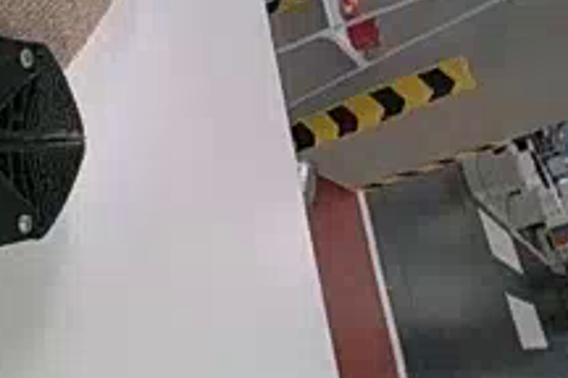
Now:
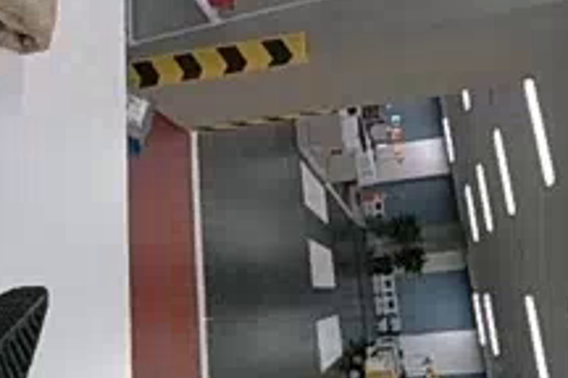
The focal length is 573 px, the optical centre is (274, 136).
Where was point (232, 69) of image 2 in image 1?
[390, 112]
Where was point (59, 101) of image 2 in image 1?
[188, 87]
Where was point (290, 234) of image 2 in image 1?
[484, 292]
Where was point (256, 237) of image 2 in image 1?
[448, 298]
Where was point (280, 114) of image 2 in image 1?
[450, 154]
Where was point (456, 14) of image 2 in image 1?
out of view
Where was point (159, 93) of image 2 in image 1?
[317, 153]
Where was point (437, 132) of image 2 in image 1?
out of view
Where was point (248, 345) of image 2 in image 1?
out of view
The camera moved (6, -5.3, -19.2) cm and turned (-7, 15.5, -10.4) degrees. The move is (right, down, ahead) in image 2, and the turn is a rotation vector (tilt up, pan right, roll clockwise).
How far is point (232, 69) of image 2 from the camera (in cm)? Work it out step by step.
Match in image 1: (390, 112)
Lens distortion: small
Without the rotation = (390, 112) rotated by (7, -15.5, 10.4) degrees = (243, 49)
Parallax in y = 49 - 69 = -20 px
Pixels from centre = 49 - 136 = -87 px
Depth = (focal length × move down - pixels from centre × move ahead) / parallax = (573 × (-5.3) - (-87) × (-19.2)) / (-20) = (-3036.9 - 1670.4) / (-20) = -4707.3 / (-20) = 235.4 cm
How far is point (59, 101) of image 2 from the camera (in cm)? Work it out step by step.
Match in image 1: (188, 87)
Lens distortion: small
Without the rotation = (188, 87) rotated by (7, -15.5, 10.4) degrees = (34, -23)
Parallax in y = -23 - 101 = -124 px
Pixels from centre = -23 - 136 = -159 px
Depth = (focal length × move down - pixels from centre × move ahead) / parallax = (573 × (-5.3) - (-159) × (-19.2)) / (-124) = (-3036.9 - 3052.8) / (-124) = -6089.7 / (-124) = 49.1 cm
